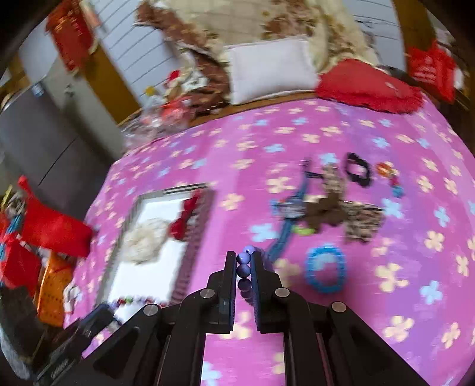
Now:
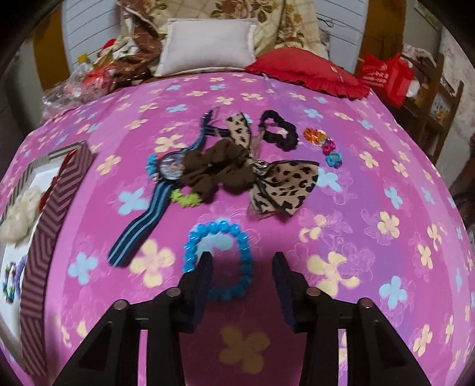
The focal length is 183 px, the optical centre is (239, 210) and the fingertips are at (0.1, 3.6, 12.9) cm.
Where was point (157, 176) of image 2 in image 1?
[279, 215]
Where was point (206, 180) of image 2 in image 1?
[318, 220]
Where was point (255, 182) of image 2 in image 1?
[347, 219]
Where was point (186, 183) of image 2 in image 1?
[303, 221]
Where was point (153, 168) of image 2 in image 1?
[275, 209]
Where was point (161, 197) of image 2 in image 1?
[285, 229]
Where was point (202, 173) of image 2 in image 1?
[315, 215]
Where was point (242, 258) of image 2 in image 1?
[339, 268]
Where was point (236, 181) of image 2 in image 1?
[336, 220]
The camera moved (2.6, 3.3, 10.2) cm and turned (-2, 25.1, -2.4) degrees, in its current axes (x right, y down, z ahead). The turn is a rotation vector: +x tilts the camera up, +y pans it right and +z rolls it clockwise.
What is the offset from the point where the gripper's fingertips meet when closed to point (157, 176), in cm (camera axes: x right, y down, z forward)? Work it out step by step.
Match in image 1: (279, 215)
Lens distortion: too large to triangulate
Depth: about 18.0 cm
Right of the camera: about -8.7 cm
Down from the camera: about -3.7 cm
Offset = (right, down, depth) - fingertips = (-8.7, -3.7, 18.0) - (0.1, 3.6, 12.9) = (-8.8, -7.3, 5.1) cm
If I closed now, would that point be between the fingertips? no
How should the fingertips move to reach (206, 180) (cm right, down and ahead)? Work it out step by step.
Match in image 1: (318, 220)
Lens distortion: too large to triangulate
Depth: about 15.1 cm
Right of the camera = (x - centre x) * depth / focal length = (206 - 239) * 15.1 / 183 = -2.7 cm
Down from the camera = (y - centre y) * depth / focal length = (180 - 210) * 15.1 / 183 = -2.5 cm
Offset = (right, down, depth) - fingertips = (-2.7, -2.5, 15.1) - (0.1, 3.6, 12.9) = (-2.8, -6.1, 2.2) cm
If I closed now, would that point be between the fingertips? no
